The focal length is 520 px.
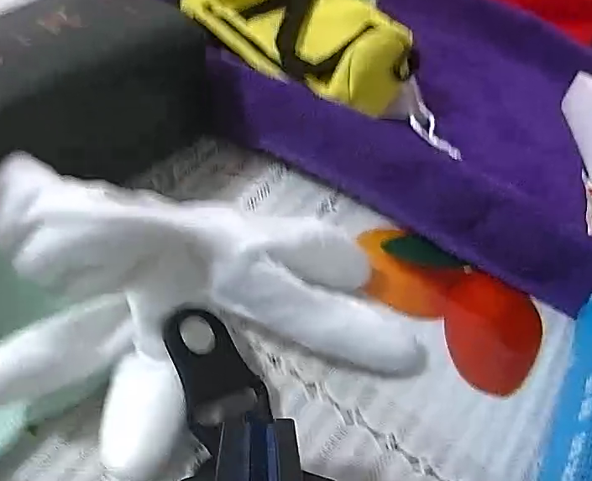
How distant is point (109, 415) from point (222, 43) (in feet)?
0.58

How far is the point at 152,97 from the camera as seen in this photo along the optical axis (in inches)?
7.00

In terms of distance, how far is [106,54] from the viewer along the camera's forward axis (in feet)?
0.51

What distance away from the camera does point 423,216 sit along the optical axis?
0.19 meters

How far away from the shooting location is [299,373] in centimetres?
16.3

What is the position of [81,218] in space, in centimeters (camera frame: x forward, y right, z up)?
(12.8, -5.6, 0.7)

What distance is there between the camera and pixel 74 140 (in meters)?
0.16

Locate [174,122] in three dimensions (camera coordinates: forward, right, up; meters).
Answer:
(0.197, -0.047, 0.048)

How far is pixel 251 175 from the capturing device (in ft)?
0.70

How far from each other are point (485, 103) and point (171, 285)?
0.711 feet

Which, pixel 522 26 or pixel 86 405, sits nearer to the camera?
pixel 86 405

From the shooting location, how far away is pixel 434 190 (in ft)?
0.61

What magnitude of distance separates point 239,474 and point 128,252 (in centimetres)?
6.8

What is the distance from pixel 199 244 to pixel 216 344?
1.09 inches

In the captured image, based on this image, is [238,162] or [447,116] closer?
[238,162]

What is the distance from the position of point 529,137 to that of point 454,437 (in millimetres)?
178

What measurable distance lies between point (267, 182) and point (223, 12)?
9.3 cm

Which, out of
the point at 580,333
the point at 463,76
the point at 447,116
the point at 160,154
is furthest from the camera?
the point at 463,76

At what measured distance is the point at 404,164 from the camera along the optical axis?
187mm

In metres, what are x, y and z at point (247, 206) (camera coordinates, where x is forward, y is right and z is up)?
(0.203, -0.019, 0.014)

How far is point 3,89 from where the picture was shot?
0.14m

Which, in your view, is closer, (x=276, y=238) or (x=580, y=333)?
(x=276, y=238)

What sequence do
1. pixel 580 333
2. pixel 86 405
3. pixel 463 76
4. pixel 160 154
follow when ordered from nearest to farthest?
pixel 86 405, pixel 580 333, pixel 160 154, pixel 463 76
